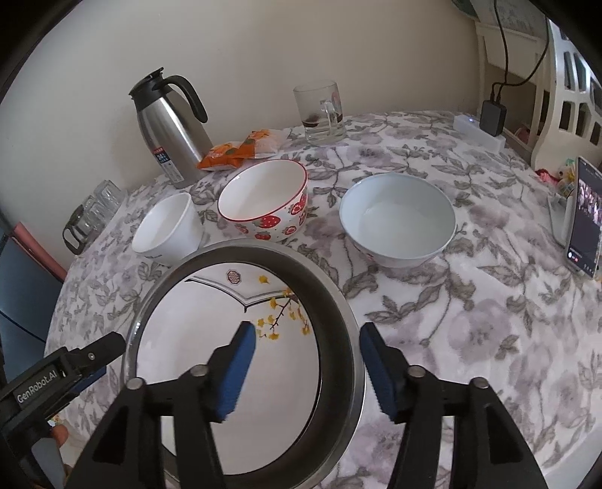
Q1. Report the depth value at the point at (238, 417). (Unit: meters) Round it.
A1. 0.16 m.

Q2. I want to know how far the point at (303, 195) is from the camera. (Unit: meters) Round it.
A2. 0.24 m.

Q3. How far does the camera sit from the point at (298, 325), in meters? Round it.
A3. 0.17 m.

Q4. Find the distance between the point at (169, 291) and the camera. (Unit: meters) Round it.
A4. 0.20 m.

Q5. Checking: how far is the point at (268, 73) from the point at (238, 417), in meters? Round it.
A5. 0.61 m.

